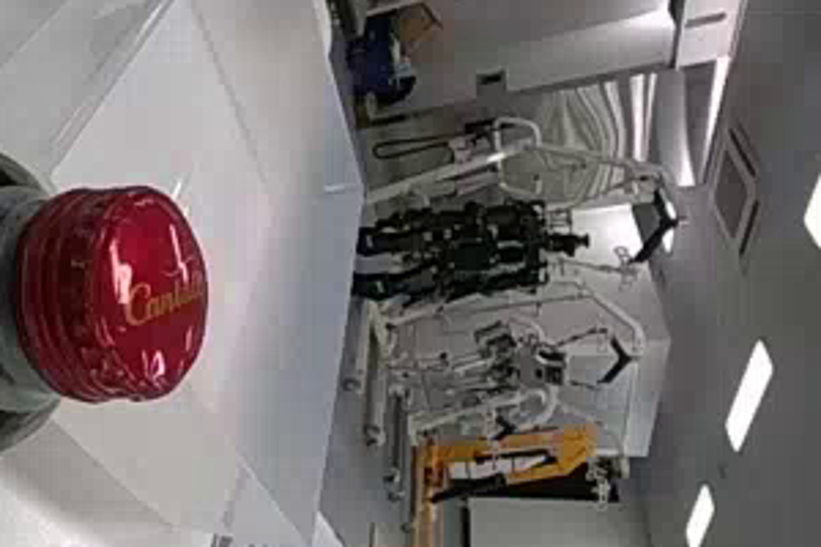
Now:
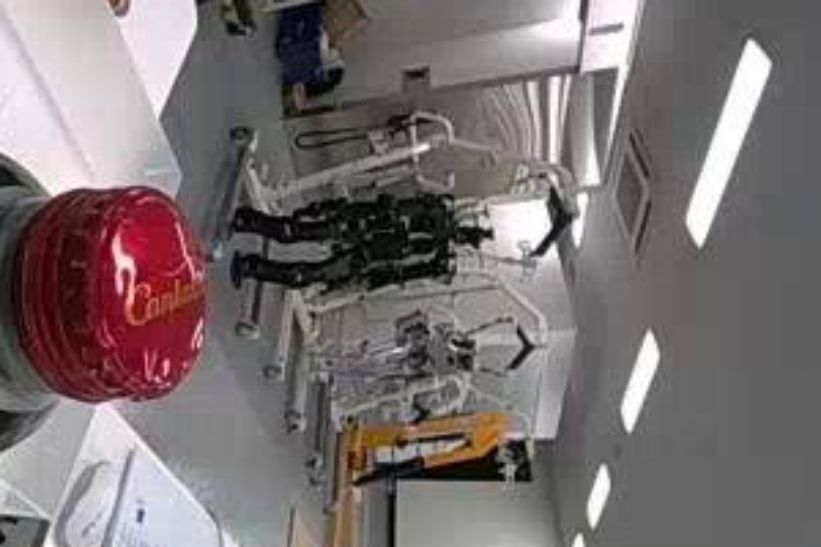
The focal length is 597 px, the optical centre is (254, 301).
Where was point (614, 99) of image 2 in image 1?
[712, 95]
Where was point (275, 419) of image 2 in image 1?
[352, 433]
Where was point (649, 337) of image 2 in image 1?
[760, 348]
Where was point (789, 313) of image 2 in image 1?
out of view
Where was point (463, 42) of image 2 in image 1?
[541, 43]
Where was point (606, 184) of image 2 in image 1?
[703, 185]
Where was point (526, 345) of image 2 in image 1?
[622, 357]
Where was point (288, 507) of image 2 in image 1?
[368, 523]
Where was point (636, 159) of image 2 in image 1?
[739, 158]
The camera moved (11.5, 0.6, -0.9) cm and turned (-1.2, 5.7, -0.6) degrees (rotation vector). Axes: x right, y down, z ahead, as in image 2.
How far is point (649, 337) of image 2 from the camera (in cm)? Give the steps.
Same point in image 1: (760, 348)
Lens distortion: small
With the camera's turn undone = (760, 348) rotated by (1.2, -5.7, 0.6) degrees = (665, 337)
Shift in x = 665 - 649 = 16 px
Pixels from centre = 665 - 254 = 411 px
Depth = (focal length * move right - pixels from centre * move ahead) / shift = (597 * 11.5 - 411 * (-0.9)) / 16 = (6865.5 - (-369.9)) / 16 = 7235.4 / 16 = 452.2 cm
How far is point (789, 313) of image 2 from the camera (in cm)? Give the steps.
Same point in image 1: out of view, so can't triangulate
Estimated depth ≈ 282.7 cm
